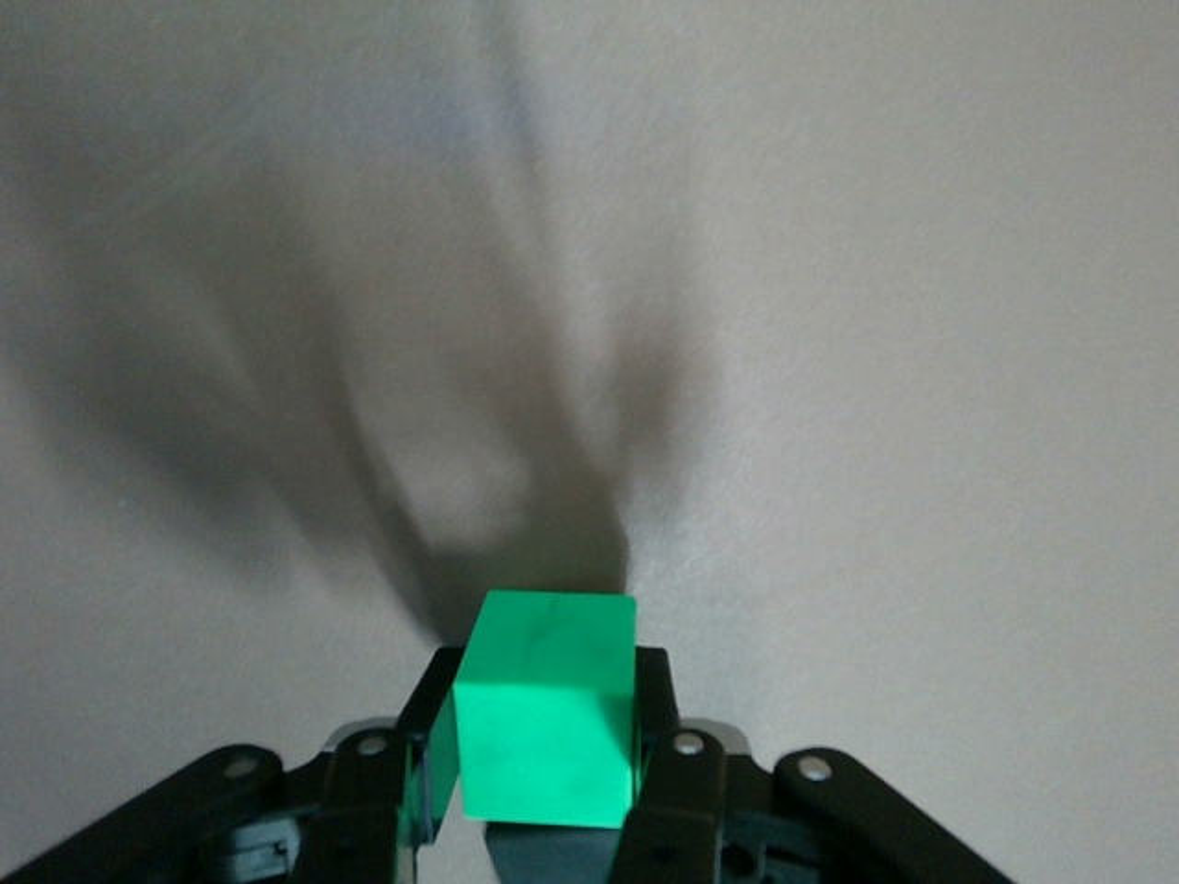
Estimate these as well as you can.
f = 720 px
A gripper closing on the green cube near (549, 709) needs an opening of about 3.3 cm.
